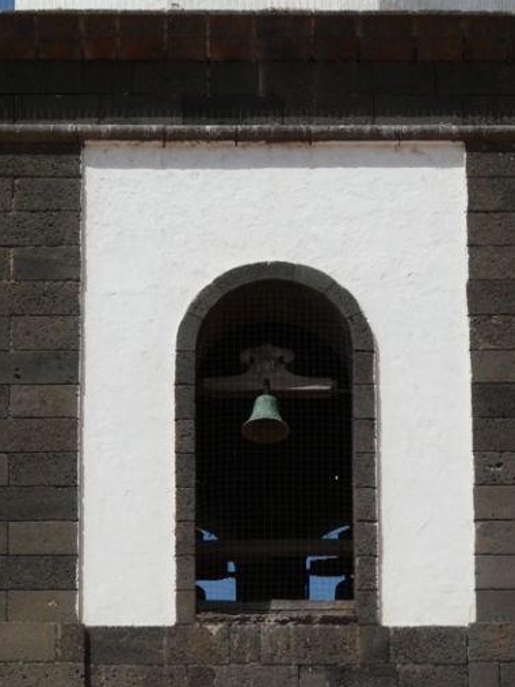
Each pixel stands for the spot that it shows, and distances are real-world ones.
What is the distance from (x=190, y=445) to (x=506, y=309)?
2.27m

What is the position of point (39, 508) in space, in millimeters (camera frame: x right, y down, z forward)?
(-1372, 1043, 27012)

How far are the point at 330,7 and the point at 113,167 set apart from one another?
1868 mm

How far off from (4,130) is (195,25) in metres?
1.45

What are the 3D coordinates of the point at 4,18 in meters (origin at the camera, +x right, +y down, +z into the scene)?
(-1.67, -2.15, 28.39)

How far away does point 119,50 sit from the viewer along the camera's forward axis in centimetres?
2840

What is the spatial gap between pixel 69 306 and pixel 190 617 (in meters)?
2.28

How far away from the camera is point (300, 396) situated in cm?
2797

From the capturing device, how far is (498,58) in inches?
1124

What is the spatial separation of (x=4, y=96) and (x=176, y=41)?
1197 mm

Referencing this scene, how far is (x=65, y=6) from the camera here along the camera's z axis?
28.8 m

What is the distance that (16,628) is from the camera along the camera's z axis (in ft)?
87.4

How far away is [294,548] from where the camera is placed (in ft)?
90.3

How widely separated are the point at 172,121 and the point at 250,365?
170 centimetres

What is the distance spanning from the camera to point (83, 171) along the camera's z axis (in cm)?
2811

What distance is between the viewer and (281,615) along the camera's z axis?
2678 centimetres

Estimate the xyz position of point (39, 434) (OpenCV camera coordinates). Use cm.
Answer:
(-138, 58, 2724)

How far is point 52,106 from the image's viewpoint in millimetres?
28320
